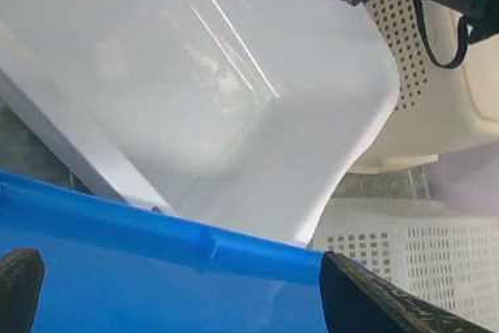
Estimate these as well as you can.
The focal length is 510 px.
In the direction the gripper is pointing, how far off is the large white container at pixel [138, 16]?
In the gripper's forward direction, the gap from the tips to the large white container at pixel [138, 16] measures 40.9 cm.

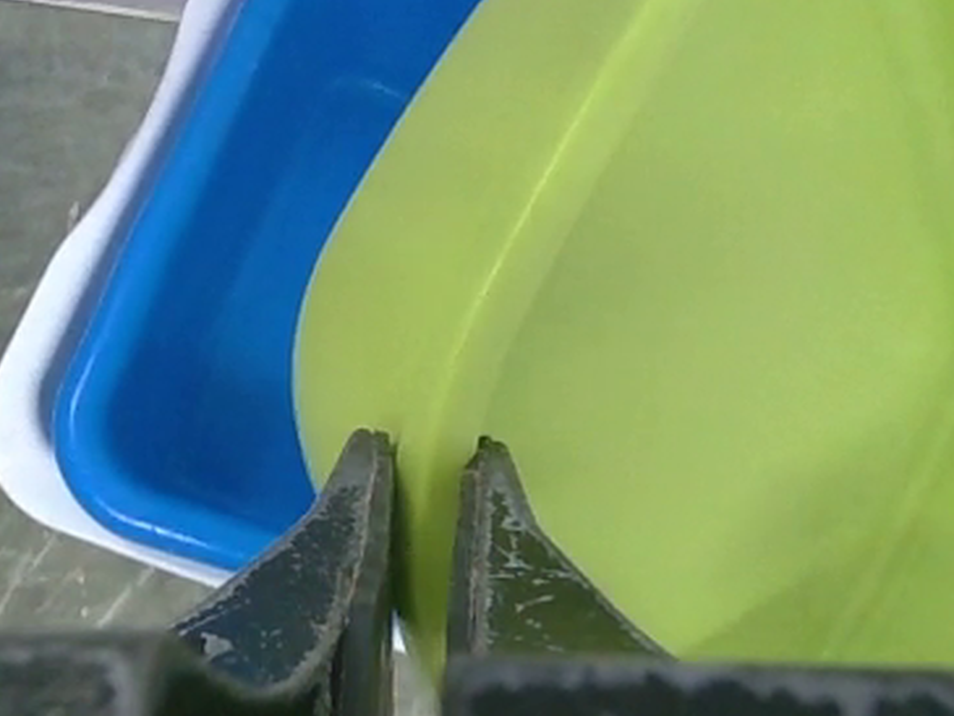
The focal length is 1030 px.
In the direction the gripper is pointing, how far off is the lime-green container at pixel [782, 215]?
In the gripper's forward direction, the gap from the tips to the lime-green container at pixel [782, 215] measures 12.7 cm.

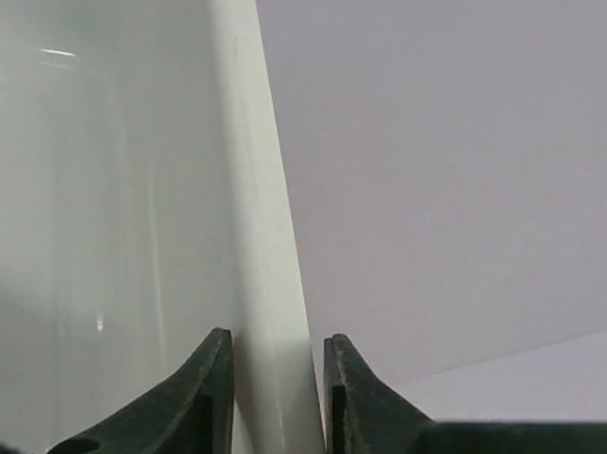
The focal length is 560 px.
In the direction the gripper is pointing, how far off is the large white container at pixel [65, 200]?
In the gripper's forward direction, the gap from the tips to the large white container at pixel [65, 200] measures 10.2 cm.

